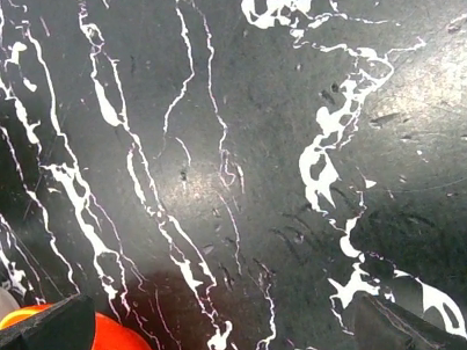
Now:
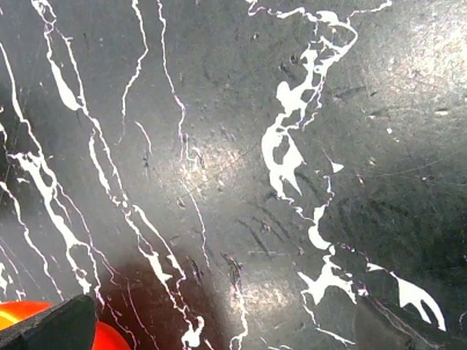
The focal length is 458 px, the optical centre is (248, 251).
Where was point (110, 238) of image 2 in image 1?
[141, 246]
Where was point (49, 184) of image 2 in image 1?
[81, 195]
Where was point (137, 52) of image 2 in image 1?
[183, 76]
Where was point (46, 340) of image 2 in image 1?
on the gripper
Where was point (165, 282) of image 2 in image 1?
[194, 288]
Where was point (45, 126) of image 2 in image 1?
[83, 140]
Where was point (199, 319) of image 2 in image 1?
[228, 323]
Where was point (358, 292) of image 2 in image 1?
[385, 296]
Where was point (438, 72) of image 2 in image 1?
[464, 103]
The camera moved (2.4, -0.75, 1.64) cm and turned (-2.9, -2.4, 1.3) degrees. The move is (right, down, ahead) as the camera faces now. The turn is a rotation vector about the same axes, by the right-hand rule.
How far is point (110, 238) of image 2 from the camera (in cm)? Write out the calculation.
Match in image 1: (141, 246)
Lens distortion: small
Corrected for the turn = (141, 246) rotated by (2.9, 2.4, -1.3) degrees = (161, 225)
Shift in x = 161 - 110 = 51 px
Pixels from centre = 161 - 248 = -87 px
Depth = (focal length * move right - pixels from centre * move ahead) / shift = (458 * 2.4 - (-87) * 1.64) / 51 = (1099.2 - (-142.68)) / 51 = 1241.88 / 51 = 24.4 cm
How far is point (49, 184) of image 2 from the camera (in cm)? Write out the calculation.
Match in image 1: (81, 195)
Lens distortion: small
Corrected for the turn = (81, 195) rotated by (2.9, 2.4, -1.3) degrees = (100, 176)
Shift in x = 100 - 49 = 51 px
Pixels from centre = 100 - 248 = -148 px
Depth = (focal length * move right - pixels from centre * move ahead) / shift = (458 * 2.4 - (-148) * 1.64) / 51 = (1099.2 - (-242.72)) / 51 = 1341.92 / 51 = 26.3 cm
